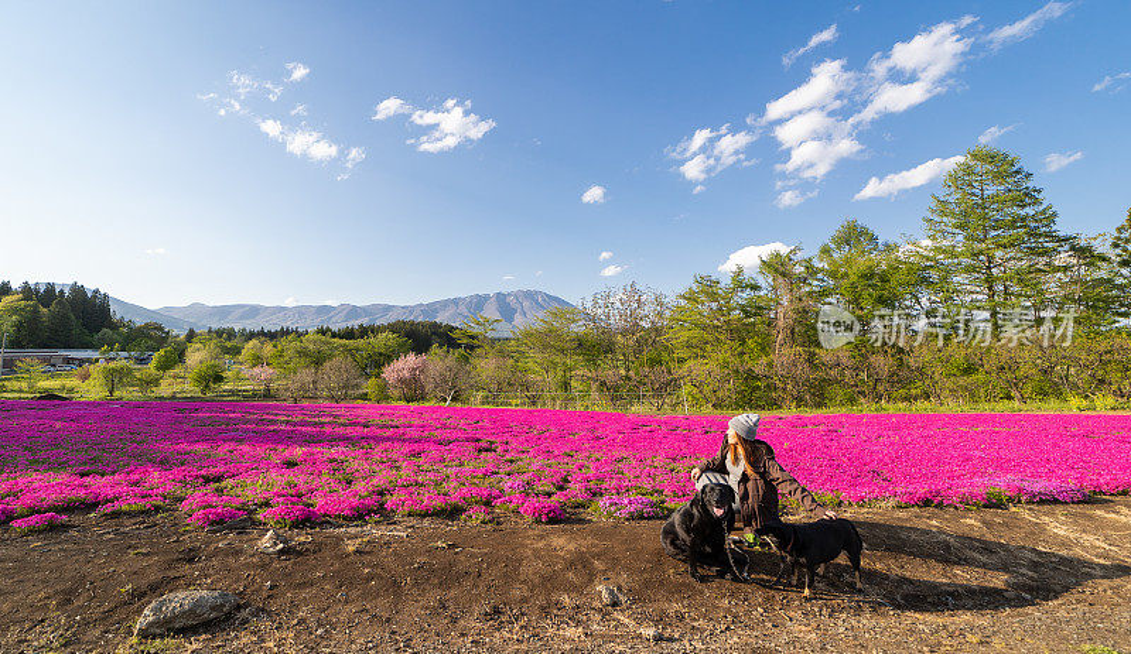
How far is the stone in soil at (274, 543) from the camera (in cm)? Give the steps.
Edge pixels: (257, 542), (289, 542)
Physical span ≈ 37.5 cm
Apparent span = 289 − 257 = 32 px
Focal length ≈ 430 px
Distance = focal length × physical span / apparent span = 430 × 37.5 / 32 = 503.9 cm
